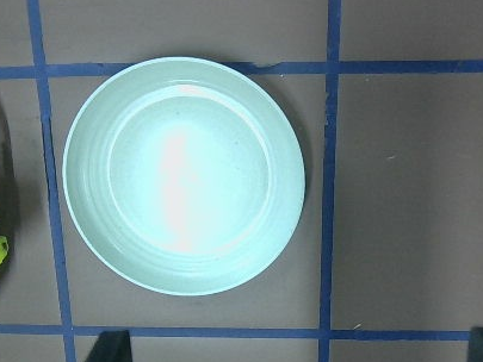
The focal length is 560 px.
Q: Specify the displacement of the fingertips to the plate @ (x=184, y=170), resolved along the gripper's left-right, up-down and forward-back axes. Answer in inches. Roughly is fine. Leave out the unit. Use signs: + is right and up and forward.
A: -3, 0, 12
